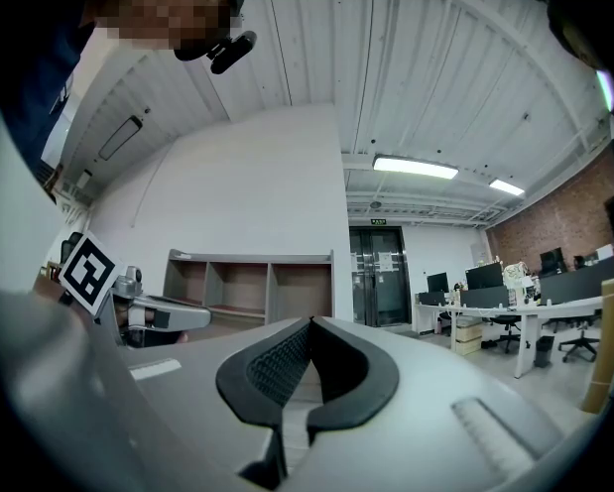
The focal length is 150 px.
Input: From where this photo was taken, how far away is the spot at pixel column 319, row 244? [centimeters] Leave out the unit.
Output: 72.9
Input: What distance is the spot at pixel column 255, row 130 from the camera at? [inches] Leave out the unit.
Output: 44.1
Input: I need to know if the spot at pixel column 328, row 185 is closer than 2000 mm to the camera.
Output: Yes.
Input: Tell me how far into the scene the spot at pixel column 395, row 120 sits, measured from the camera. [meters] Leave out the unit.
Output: 1.275
